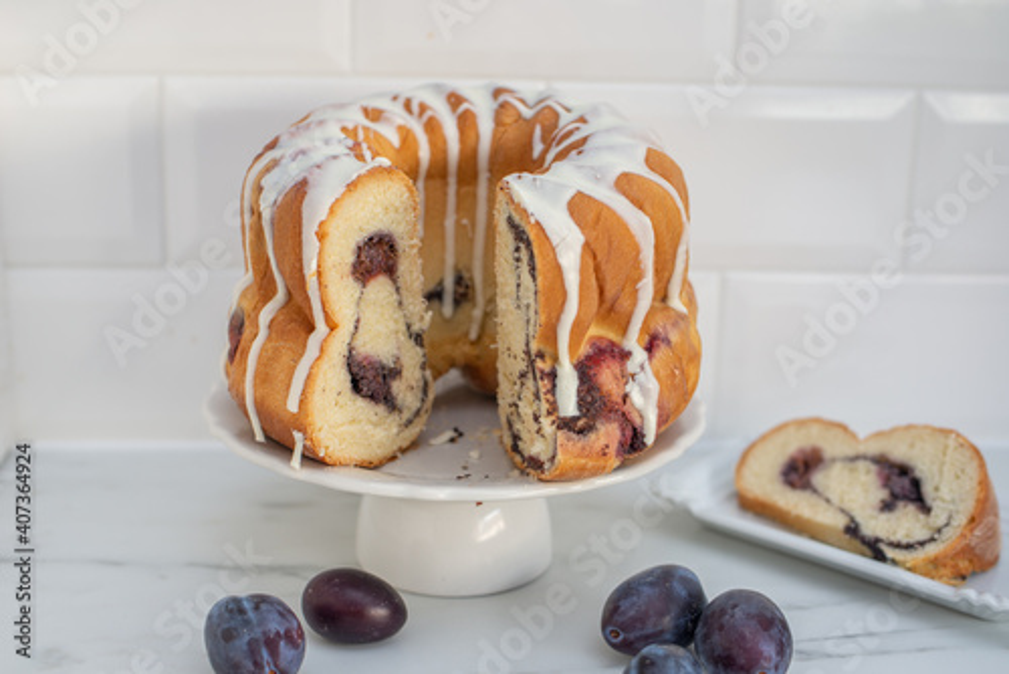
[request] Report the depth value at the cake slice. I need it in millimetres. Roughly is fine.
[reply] about 855 millimetres
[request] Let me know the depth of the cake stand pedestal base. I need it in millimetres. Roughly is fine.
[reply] about 802 millimetres
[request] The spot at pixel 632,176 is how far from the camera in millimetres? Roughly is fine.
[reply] about 778 millimetres
